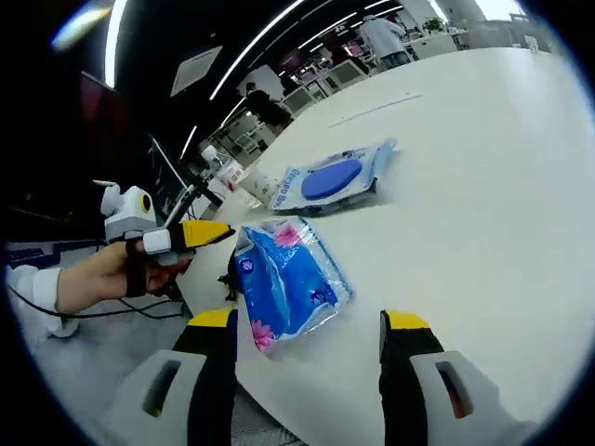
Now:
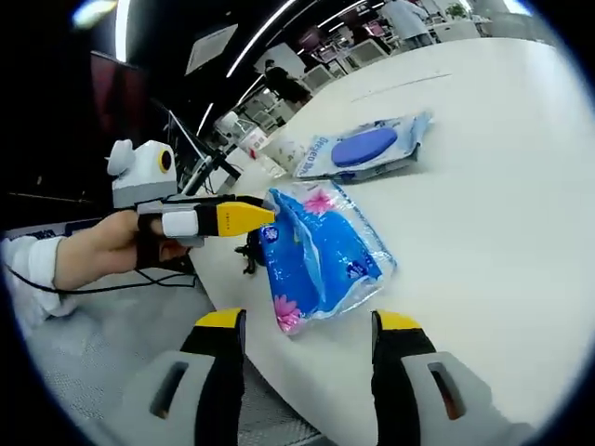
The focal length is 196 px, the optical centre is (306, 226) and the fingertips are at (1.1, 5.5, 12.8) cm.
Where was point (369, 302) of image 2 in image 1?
[326, 325]
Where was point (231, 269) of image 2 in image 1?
[215, 295]
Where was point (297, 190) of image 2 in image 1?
[267, 226]
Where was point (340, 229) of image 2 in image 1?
[305, 260]
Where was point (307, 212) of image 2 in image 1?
[277, 246]
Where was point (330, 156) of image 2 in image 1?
[300, 189]
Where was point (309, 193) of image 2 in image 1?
[278, 228]
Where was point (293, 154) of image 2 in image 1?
[267, 187]
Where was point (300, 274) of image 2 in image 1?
[271, 301]
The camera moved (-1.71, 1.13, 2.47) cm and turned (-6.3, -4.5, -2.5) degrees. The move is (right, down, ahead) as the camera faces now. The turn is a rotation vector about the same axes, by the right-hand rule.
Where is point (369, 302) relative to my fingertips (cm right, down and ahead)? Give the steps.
In image 1: (326, 325)
Lens distortion: too large to triangulate
Depth ≈ 13.0 cm
Right of the camera ≈ 4.5 cm
Down from the camera ≈ 5.5 cm
From the fingertips = (right, down, depth) - fingertips = (4.5, 5.5, 13.0) - (1.1, 5.5, 12.8) = (3.4, 0.0, 0.2) cm
Would closing now pinch that exact spot? maybe
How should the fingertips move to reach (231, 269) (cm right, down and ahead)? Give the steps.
In image 1: (215, 295)
Lens distortion: too large to triangulate
Depth ≈ 29.8 cm
Right of the camera ≈ -12.2 cm
Down from the camera ≈ 7.1 cm
From the fingertips = (right, down, depth) - fingertips = (-12.2, 7.1, 29.8) - (1.1, 5.5, 12.8) = (-13.3, 1.6, 17.0) cm
Would closing now pinch that exact spot? no
